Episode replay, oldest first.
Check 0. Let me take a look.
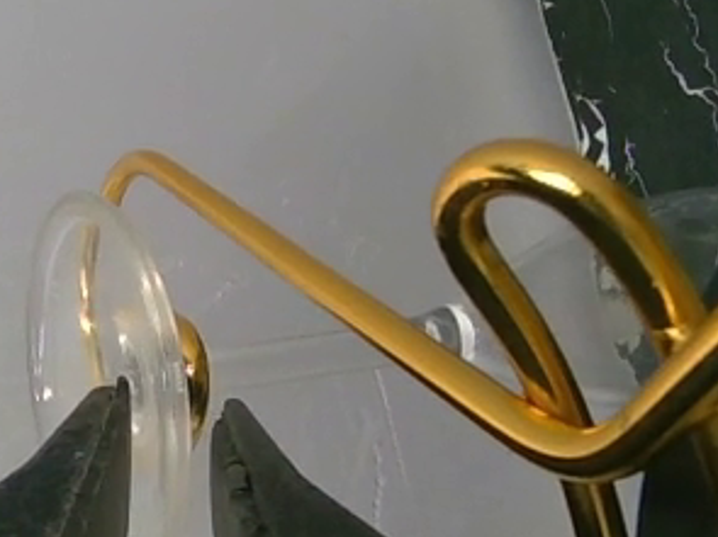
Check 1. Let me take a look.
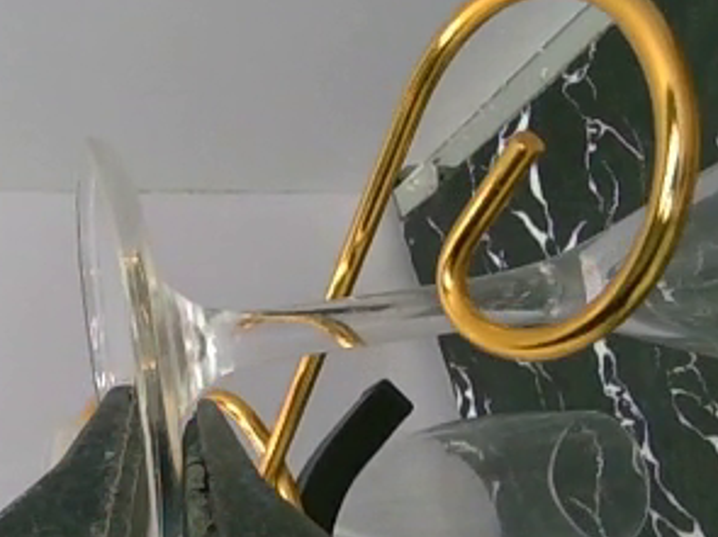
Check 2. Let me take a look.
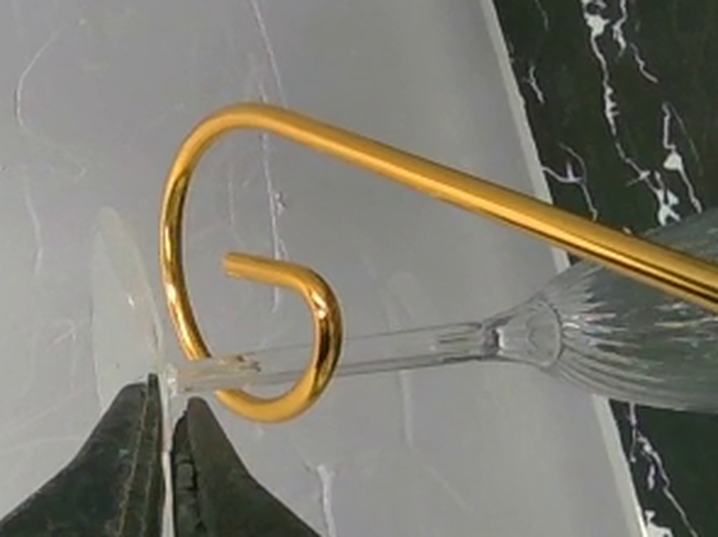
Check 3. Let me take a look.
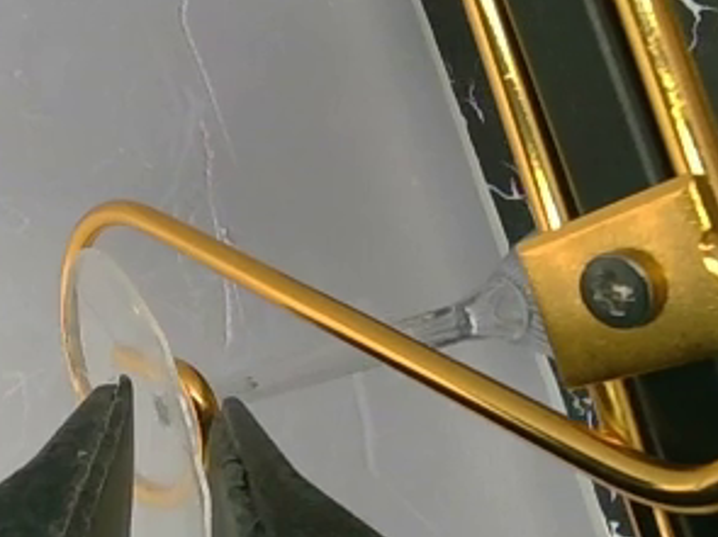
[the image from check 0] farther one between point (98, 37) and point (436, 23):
point (436, 23)
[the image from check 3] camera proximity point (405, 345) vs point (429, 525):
point (405, 345)
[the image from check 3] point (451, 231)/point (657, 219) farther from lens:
point (451, 231)
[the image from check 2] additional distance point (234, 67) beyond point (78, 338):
66 mm
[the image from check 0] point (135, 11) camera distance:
406 mm
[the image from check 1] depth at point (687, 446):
458 mm
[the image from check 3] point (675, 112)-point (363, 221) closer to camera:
point (675, 112)
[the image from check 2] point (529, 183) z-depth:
501 mm
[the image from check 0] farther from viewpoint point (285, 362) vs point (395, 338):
point (285, 362)
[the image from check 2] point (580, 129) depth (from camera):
461 mm
